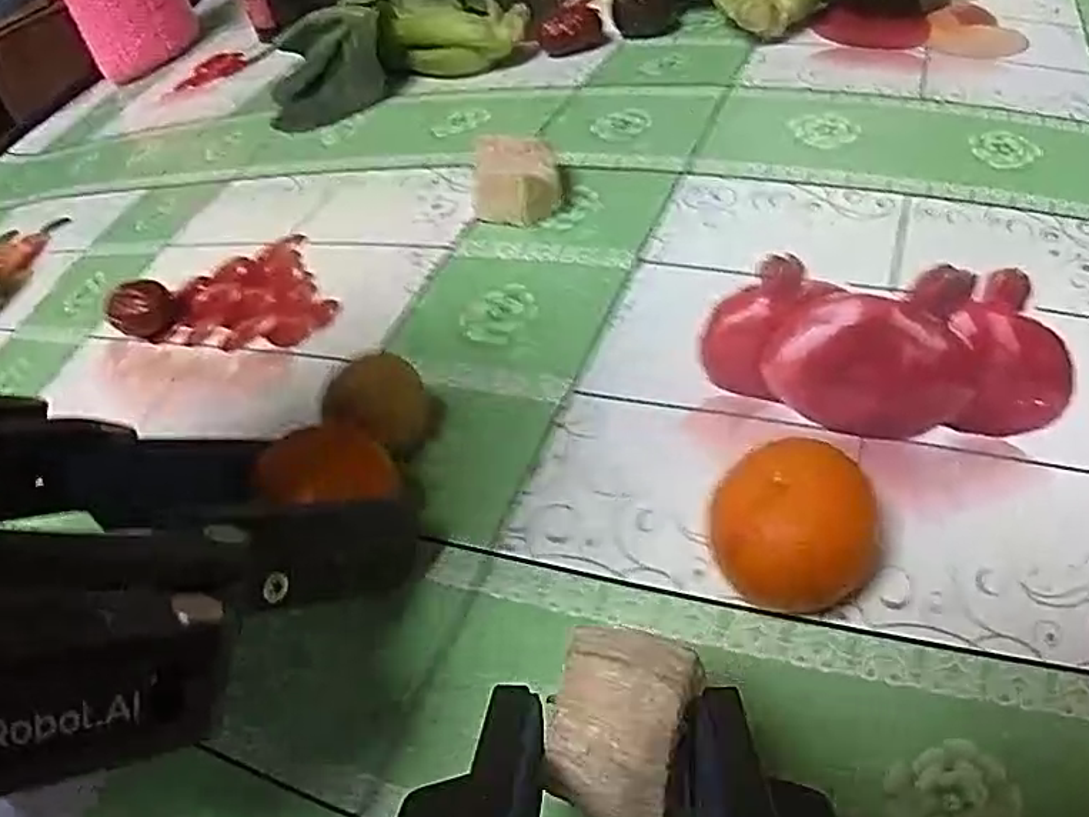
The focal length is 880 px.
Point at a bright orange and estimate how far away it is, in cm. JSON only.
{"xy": [795, 506], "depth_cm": 14.3}
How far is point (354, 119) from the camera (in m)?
0.332
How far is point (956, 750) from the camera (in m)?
0.133
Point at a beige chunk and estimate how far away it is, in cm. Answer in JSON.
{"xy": [628, 687], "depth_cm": 10.9}
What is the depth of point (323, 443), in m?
0.170
